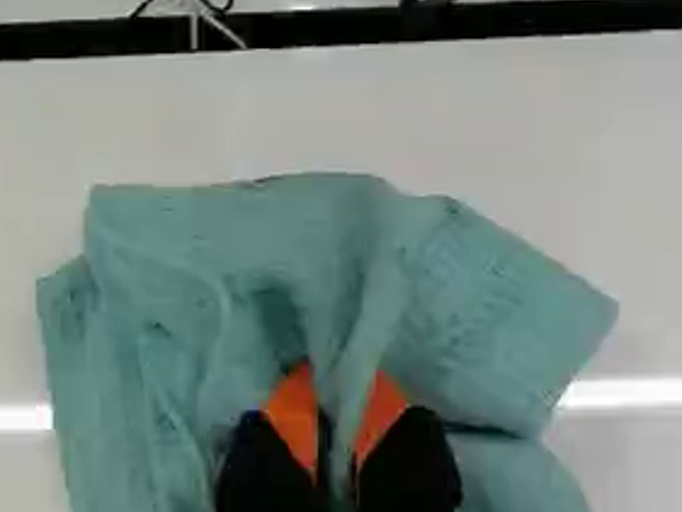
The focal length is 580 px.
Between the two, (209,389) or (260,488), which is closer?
(260,488)

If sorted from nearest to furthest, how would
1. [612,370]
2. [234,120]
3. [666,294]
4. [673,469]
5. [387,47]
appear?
[673,469], [612,370], [666,294], [234,120], [387,47]

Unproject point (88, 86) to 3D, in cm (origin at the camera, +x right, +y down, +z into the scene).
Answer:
(-13.6, -9.1, 31.4)

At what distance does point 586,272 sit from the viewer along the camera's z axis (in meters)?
0.252

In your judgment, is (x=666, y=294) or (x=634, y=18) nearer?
(x=666, y=294)

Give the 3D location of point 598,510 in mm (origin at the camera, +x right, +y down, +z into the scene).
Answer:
(88, 88, 194)

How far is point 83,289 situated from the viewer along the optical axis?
0.205 metres

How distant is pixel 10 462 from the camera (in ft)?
0.646

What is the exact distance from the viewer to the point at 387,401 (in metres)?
0.145

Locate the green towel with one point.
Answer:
[476,299]

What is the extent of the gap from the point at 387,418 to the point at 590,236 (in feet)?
0.549

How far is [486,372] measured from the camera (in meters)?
0.186

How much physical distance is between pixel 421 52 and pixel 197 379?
0.783 ft

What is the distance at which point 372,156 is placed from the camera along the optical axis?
28.8 cm

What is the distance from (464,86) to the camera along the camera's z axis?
321mm

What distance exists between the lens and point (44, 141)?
0.289m

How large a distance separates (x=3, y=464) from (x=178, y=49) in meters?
0.251

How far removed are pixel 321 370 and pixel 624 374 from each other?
135 millimetres
